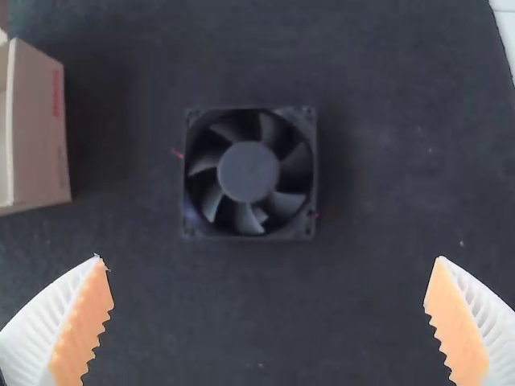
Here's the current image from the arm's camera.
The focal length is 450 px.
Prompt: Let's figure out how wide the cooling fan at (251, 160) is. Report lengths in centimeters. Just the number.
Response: 8.9

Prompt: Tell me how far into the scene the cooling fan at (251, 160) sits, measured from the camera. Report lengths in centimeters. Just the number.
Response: 29.7

